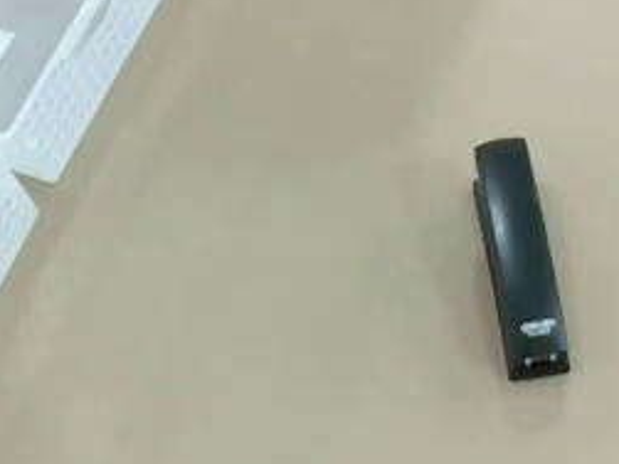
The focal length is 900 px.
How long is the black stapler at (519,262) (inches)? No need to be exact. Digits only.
5

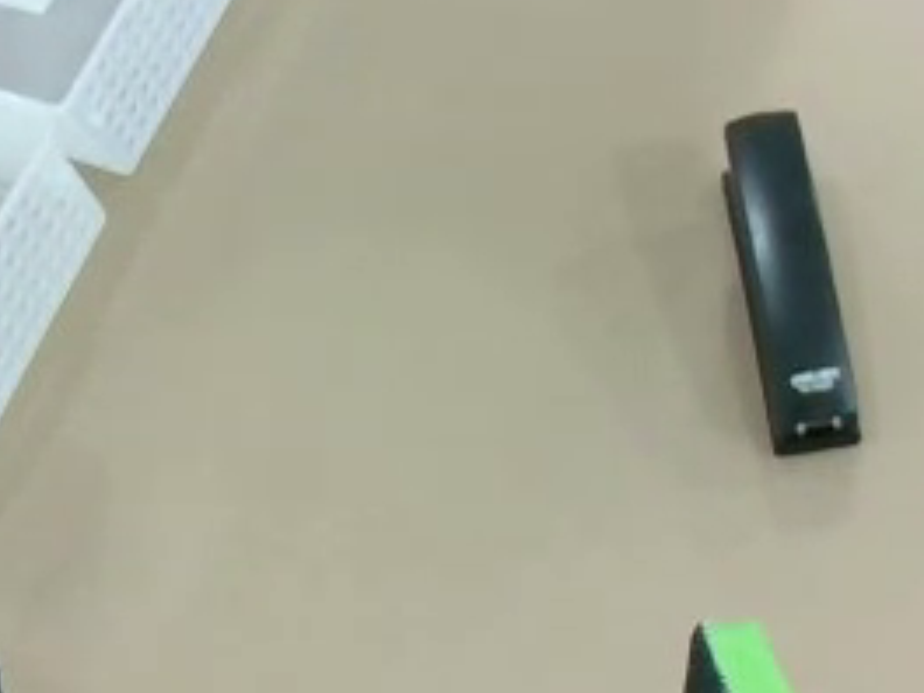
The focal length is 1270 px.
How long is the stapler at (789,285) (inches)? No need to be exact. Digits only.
5

